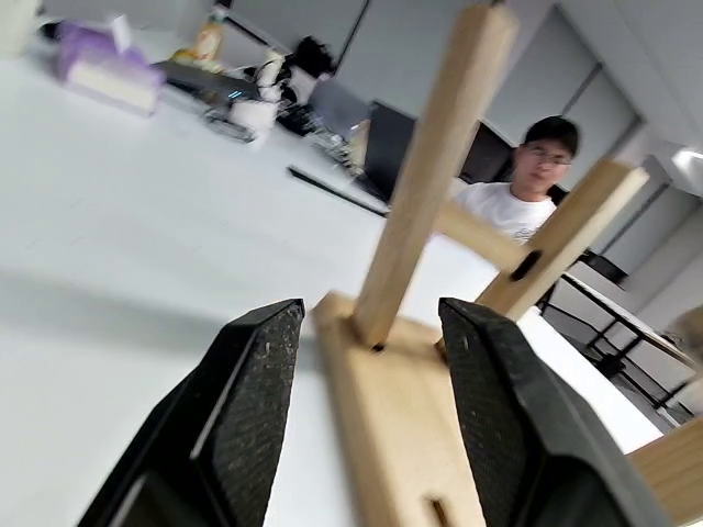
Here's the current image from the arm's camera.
### In this image, is the purple tissue pack at <121, 79> narrower than 140mm? Write 1 for yes and 0 for no.
1

### Let me know the depth of the purple tissue pack at <121, 79>. Answer in mm.
Measured from the camera, the purple tissue pack at <121, 79> is 417mm away.

### Give me the depth of the wooden bar at <484, 32>. Answer in mm.
Relative to the camera, the wooden bar at <484, 32> sits at a depth of 166mm.

